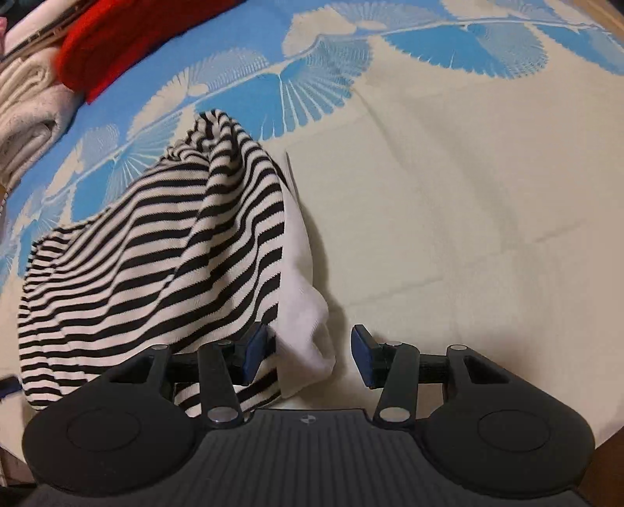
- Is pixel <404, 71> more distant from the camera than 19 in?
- no
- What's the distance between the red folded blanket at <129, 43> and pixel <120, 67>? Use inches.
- about 3 in
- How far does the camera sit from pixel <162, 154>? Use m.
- about 0.35 m
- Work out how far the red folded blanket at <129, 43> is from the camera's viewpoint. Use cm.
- about 51 cm
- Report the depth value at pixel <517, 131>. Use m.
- about 0.21 m
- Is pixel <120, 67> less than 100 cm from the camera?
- yes
